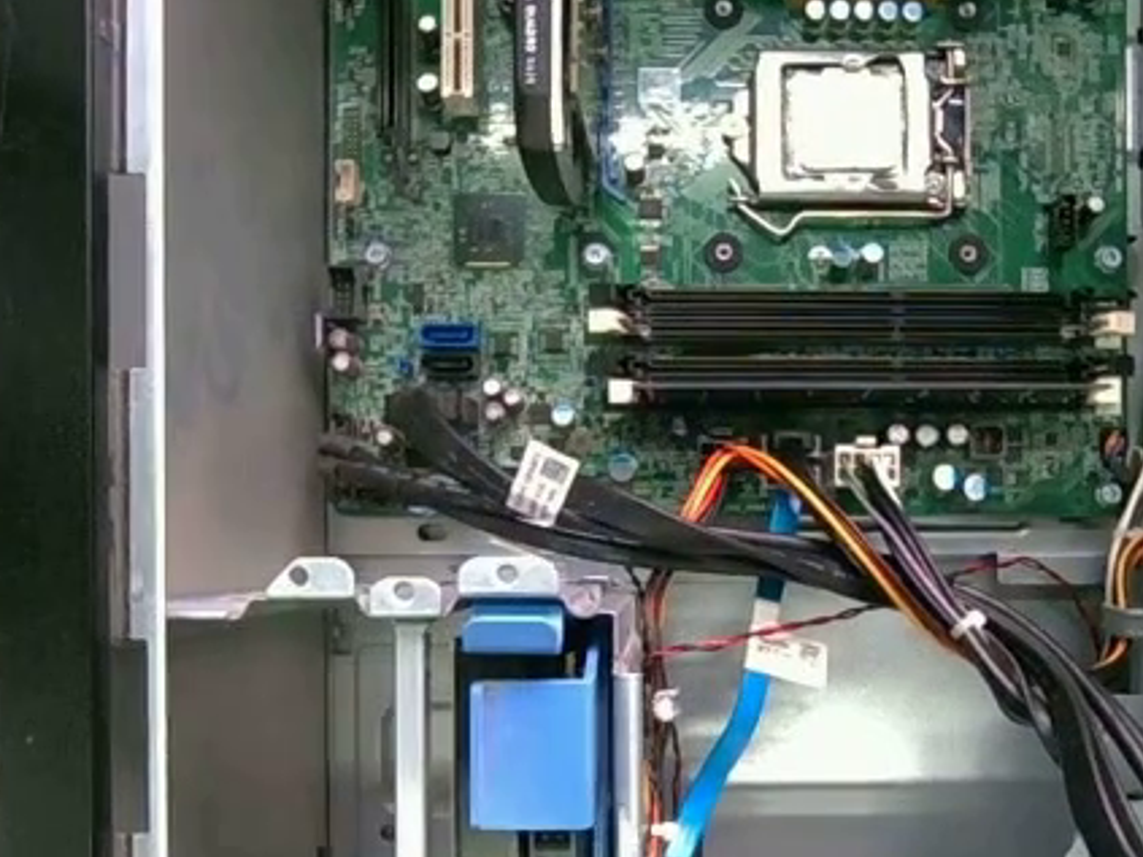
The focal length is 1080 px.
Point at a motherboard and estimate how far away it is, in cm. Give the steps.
Position in the image: (698, 171)
Edges: (331, 206), (1128, 206)
Span in the image = 1128 − 331 = 797 px
Actual span ≈ 24.3 cm
Distance from the camera = focal length × actual span / span in the image = 1080 × 24.3 / 797 = 32.9 cm
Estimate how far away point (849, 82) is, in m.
0.321
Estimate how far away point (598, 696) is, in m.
0.192
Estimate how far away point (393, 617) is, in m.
0.185
